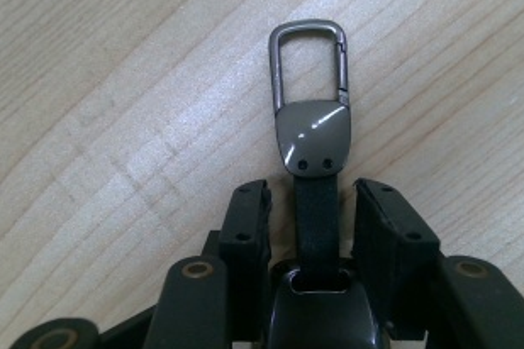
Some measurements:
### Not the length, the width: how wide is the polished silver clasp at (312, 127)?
~2.1 cm.

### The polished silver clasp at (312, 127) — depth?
~8.6 cm.

